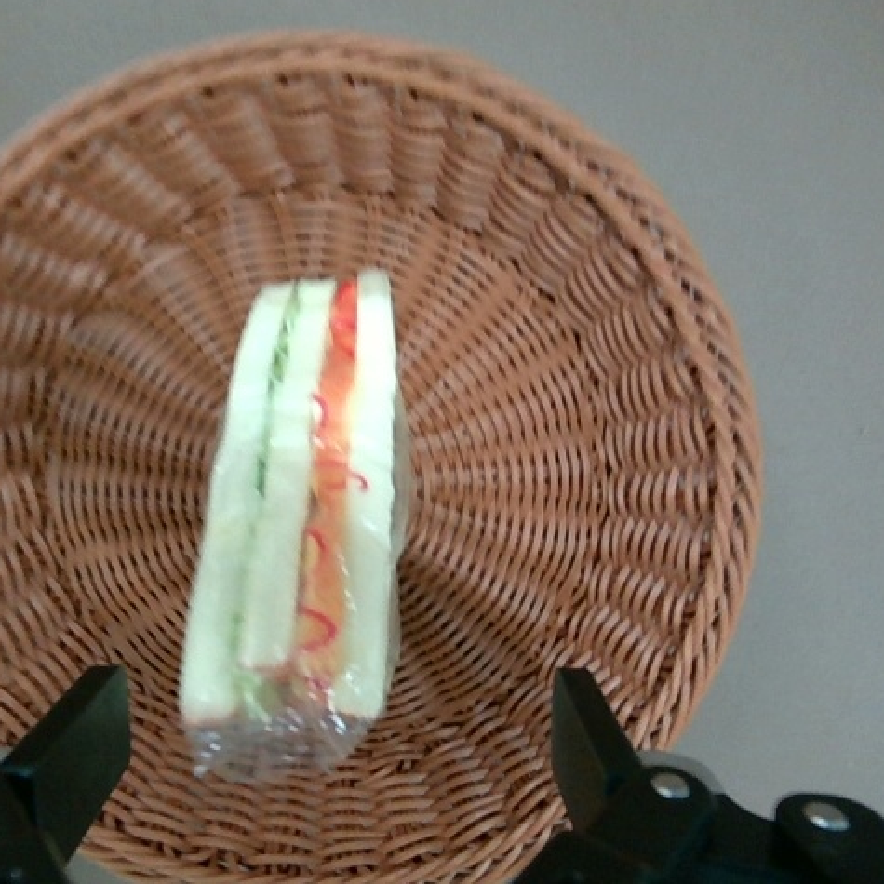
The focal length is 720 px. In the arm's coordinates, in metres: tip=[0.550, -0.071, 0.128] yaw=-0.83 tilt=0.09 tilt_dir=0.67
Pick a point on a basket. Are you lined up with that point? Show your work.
Basket: at (581, 347)
Going straight down, the gripper lands at: (347, 671)
Offset right in the image: about 0.084 m
Offset up in the image: about 0.082 m
Image right, in the arm's axes = (cos(yaw), sin(yaw)) = (cos(-0.83), sin(-0.83)) = (0.675, -0.738)
Image up, in the arm's axes = (-sin(yaw), cos(yaw)) = (0.738, 0.675)
Move = offset right * image right + offset up * image up = 0.084 * (0.675, -0.738) + 0.082 * (0.738, 0.675) = (0.117, -0.007) m
Goal = tip + move = (0.550, -0.071) + (0.117, -0.007) = (0.667, -0.078) m
Distance to move = sqrt(0.117^2 + (-0.007)^2) = 0.117 m
Lined up (within 0.02 m)? 0.117 >= 0.02, so no
